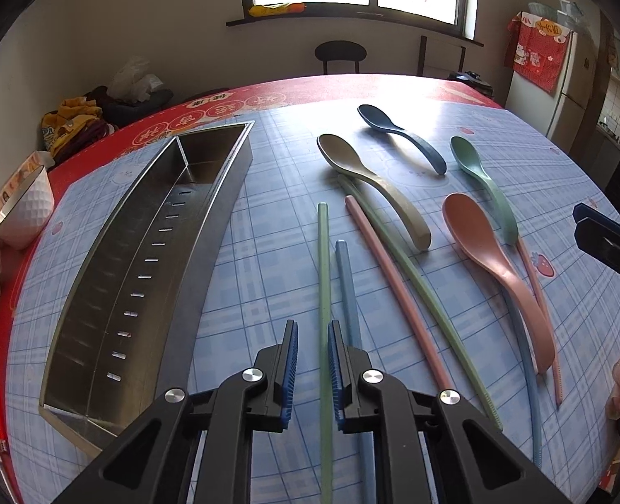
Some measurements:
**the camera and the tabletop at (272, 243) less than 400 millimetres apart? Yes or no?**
Yes.

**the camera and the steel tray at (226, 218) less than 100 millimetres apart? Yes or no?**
No.

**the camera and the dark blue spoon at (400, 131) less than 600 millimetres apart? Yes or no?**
Yes.

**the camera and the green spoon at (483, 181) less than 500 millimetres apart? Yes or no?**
Yes.

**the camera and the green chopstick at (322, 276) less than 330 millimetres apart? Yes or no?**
Yes.

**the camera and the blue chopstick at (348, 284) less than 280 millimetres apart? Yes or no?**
Yes.

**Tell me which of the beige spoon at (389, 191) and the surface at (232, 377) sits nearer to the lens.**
The surface at (232, 377).

